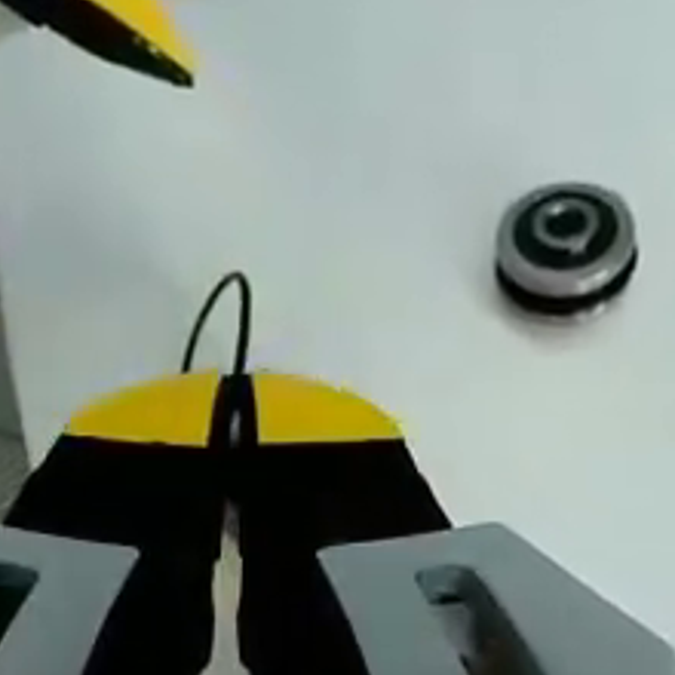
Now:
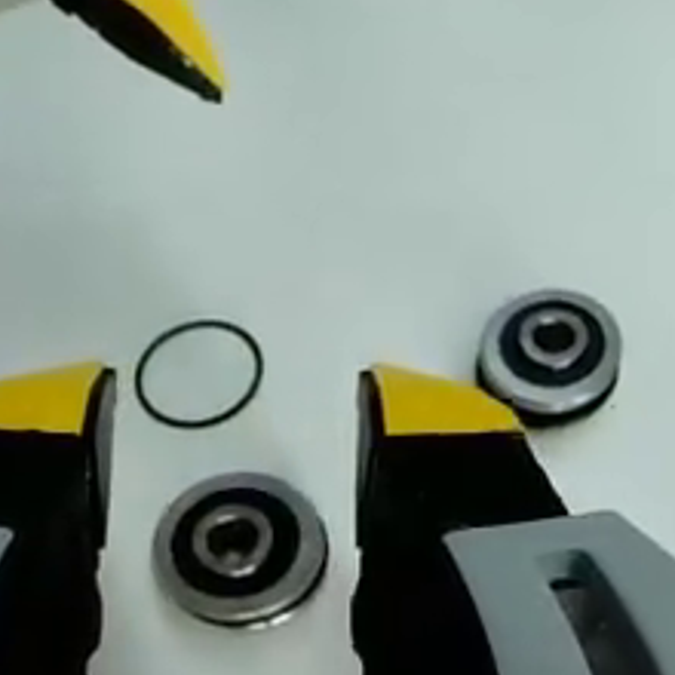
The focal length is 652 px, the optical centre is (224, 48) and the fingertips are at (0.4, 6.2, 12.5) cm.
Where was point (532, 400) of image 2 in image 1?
[554, 284]
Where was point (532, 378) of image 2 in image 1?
[551, 264]
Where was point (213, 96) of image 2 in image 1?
[185, 81]
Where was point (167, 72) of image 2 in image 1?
[138, 65]
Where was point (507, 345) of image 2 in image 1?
[522, 238]
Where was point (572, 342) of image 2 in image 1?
[584, 225]
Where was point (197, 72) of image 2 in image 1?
[165, 58]
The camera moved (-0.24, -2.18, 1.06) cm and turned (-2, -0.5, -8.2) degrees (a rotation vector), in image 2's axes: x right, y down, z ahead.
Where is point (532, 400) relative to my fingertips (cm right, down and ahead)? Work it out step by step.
Same point in image 1: (554, 284)
Lens distortion: too large to triangulate
Estimated depth ≈ 13.7 cm
Right of the camera ≈ 7.9 cm
Down from the camera ≈ 9.1 cm
Offset = (right, down, depth) - fingertips = (7.9, 9.1, 13.7) - (0.4, 6.2, 12.5) = (7.5, 2.9, 1.2) cm
Would closing now pinch that exact spot? no
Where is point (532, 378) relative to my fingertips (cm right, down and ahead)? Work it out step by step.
Same point in image 1: (551, 264)
Lens distortion: too large to triangulate
Estimated depth ≈ 14.2 cm
Right of the camera ≈ 8.1 cm
Down from the camera ≈ 8.7 cm
Offset = (right, down, depth) - fingertips = (8.1, 8.7, 14.2) - (0.4, 6.2, 12.5) = (7.7, 2.5, 1.7) cm
Would closing now pinch that exact spot? no
